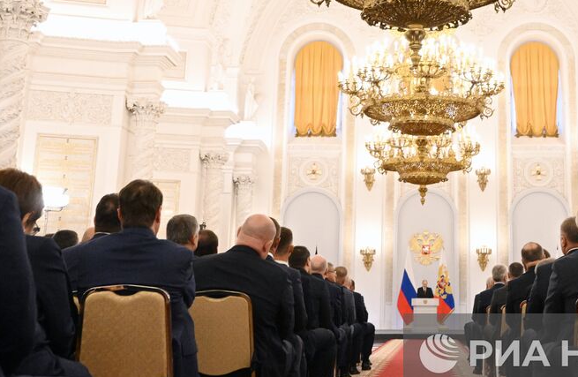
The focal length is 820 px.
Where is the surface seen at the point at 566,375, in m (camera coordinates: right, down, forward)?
(1.58, 1.07, 4.64)

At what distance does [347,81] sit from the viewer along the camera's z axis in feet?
40.2

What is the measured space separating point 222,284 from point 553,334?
201 centimetres

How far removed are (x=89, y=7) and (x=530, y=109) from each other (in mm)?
13320

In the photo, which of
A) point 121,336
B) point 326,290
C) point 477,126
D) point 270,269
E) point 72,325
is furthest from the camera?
point 477,126

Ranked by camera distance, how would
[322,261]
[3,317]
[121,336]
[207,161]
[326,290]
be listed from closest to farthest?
[3,317]
[121,336]
[326,290]
[322,261]
[207,161]

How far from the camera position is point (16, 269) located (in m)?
2.24

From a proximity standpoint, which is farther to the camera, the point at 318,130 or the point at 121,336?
the point at 318,130

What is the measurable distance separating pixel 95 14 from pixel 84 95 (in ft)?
4.38

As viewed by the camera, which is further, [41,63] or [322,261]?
[41,63]

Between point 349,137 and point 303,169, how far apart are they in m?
1.56

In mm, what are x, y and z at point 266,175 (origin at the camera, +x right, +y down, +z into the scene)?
(-560, -373, 22462)

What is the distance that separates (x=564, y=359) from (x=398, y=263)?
57.7ft

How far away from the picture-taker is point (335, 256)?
22471mm

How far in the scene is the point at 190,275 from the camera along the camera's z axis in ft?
13.5

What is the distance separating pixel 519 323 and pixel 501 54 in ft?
52.0

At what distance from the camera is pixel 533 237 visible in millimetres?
21580

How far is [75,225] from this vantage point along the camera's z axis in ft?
39.0

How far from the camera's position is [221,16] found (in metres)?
18.1

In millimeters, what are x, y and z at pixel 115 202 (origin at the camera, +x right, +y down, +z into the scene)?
(-913, 65, 4594)

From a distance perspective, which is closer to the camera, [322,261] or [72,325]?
[72,325]

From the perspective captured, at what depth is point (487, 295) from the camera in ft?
45.2

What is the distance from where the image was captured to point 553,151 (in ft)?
71.5
